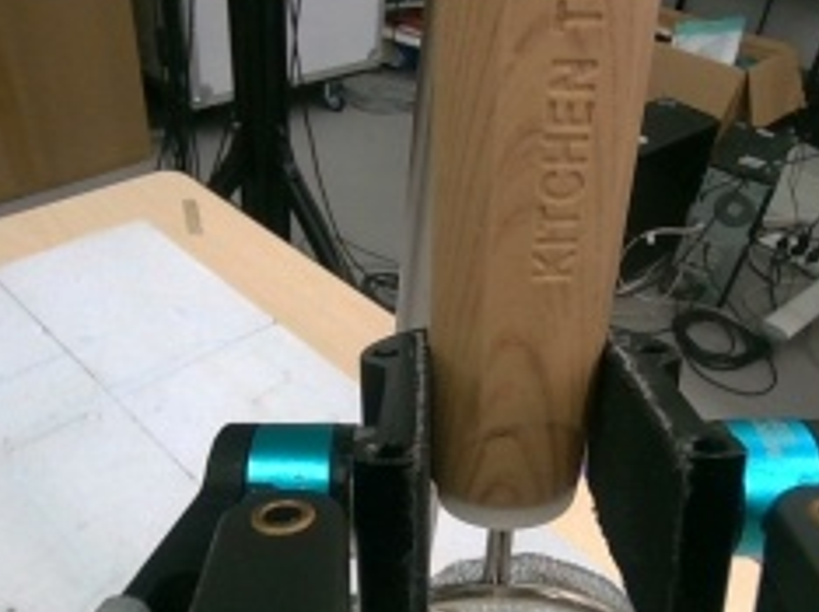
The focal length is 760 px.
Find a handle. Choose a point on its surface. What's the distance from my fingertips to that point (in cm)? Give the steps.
Where the fingertips would meet: at (493, 410), depth ≈ 11.2 cm
Handle: at (544, 12), depth ≈ 7.9 cm
Ahead = object depth − fingertip depth = 7.9 − 11.2 = -3.3 cm
Right of the fingertips ≈ 0.3 cm
Down from the fingertips ≈ -4.3 cm
Straight-line distance = √(ahead² + right² + down²) = √((-3.3)² + 0.3² + (-4.3)²) = 5.4 cm
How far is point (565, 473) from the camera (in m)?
0.102
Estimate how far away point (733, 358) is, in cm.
165.5
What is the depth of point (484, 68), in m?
0.082
